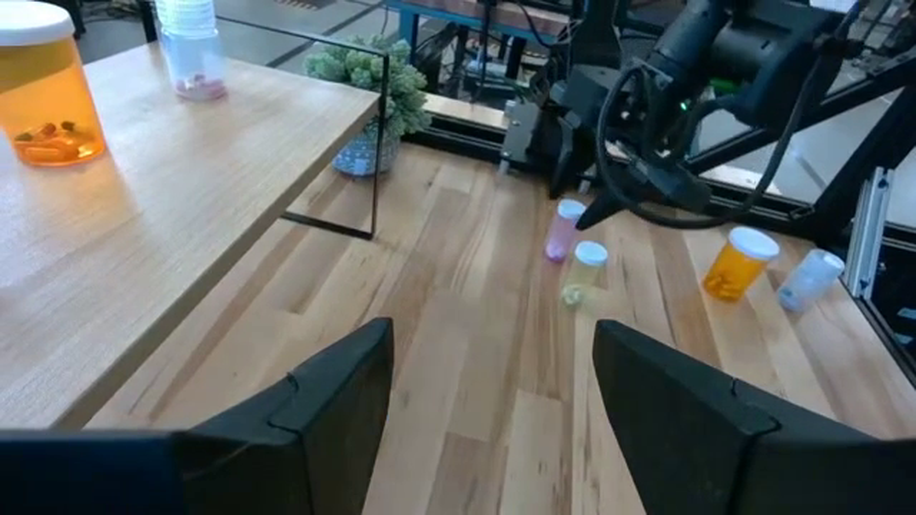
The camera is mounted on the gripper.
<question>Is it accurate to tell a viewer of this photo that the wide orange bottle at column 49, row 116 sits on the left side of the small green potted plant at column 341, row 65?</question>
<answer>yes</answer>
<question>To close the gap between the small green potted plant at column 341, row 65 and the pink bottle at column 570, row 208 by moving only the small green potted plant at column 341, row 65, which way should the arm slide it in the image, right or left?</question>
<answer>right</answer>
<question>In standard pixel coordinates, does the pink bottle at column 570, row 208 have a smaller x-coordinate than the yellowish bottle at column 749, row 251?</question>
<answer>yes</answer>
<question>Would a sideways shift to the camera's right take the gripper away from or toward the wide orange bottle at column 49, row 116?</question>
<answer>away from</answer>
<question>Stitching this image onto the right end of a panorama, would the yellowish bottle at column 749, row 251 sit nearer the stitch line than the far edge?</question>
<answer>no</answer>
